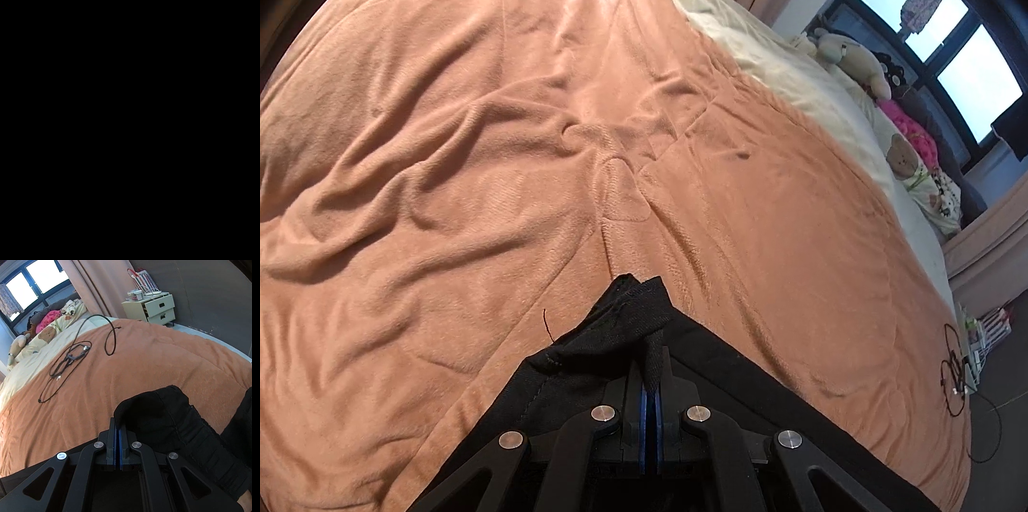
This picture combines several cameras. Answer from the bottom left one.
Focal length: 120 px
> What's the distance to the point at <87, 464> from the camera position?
Estimated at 2.2in.
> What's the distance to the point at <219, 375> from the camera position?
Estimated at 7.8in.
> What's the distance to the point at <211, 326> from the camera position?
Estimated at 39.1in.
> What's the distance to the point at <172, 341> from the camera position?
Estimated at 13.3in.
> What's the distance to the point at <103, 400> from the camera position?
Estimated at 10.6in.
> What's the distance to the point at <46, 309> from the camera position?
Estimated at 31.8in.
